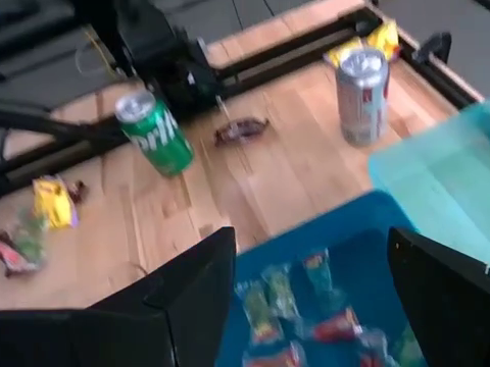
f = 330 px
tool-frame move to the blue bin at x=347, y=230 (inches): right 2.5 / down 5.3 / forward 10.0
